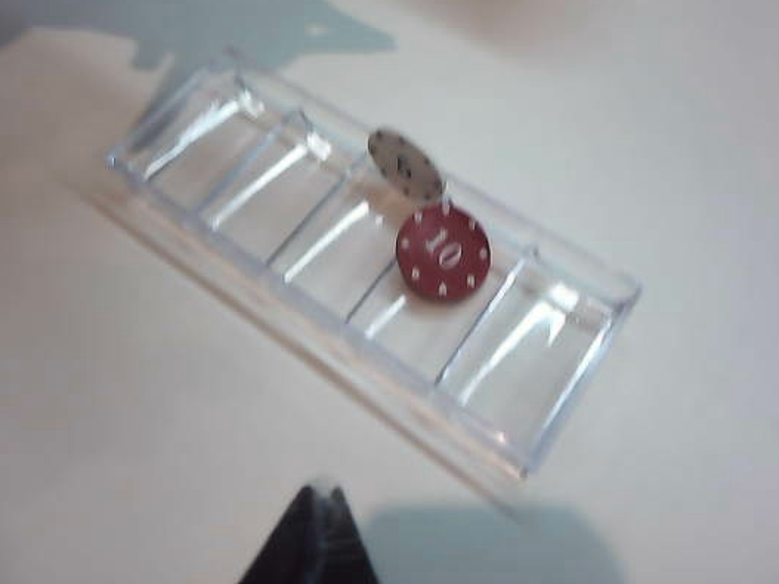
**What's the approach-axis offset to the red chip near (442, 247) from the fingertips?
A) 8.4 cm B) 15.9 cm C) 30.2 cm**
B

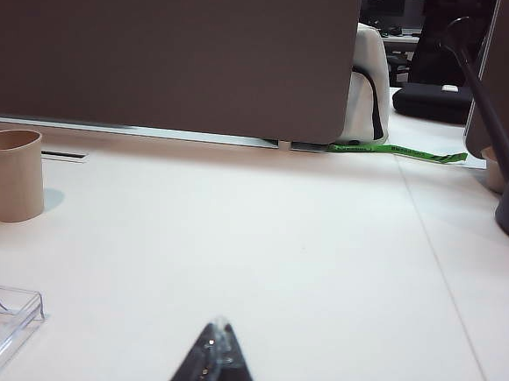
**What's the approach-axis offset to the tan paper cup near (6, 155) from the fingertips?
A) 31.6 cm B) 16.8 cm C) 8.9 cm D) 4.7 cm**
A

